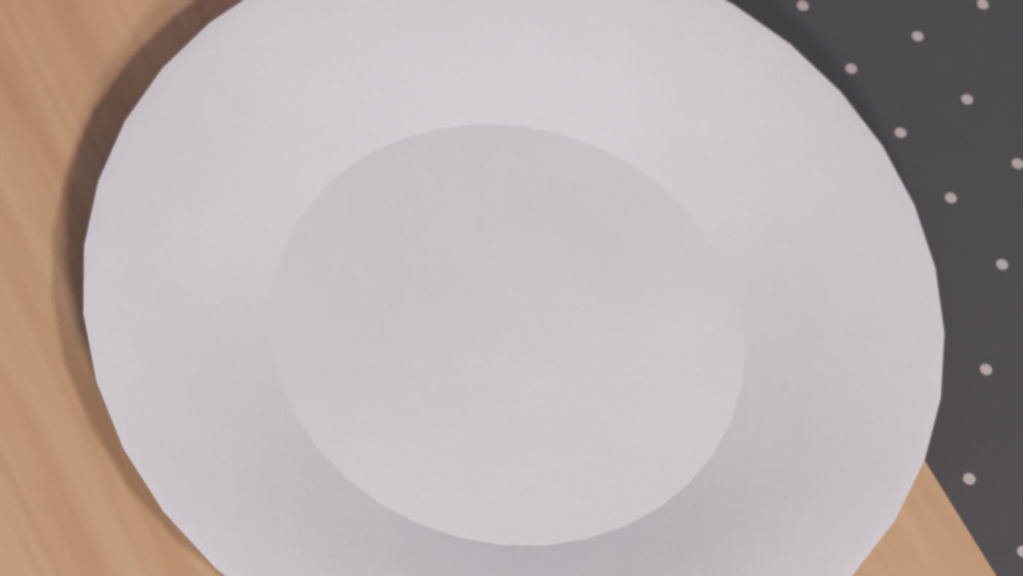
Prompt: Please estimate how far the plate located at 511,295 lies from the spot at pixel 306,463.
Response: It's about 5.7 centimetres.

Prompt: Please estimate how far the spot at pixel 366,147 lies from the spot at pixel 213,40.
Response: It's about 3.7 centimetres.

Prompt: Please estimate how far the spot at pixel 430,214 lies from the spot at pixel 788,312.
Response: It's about 7.3 centimetres.

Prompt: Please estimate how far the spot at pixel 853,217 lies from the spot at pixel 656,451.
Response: It's about 6.4 centimetres.

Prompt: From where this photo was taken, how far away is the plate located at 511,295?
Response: 62.0 centimetres.

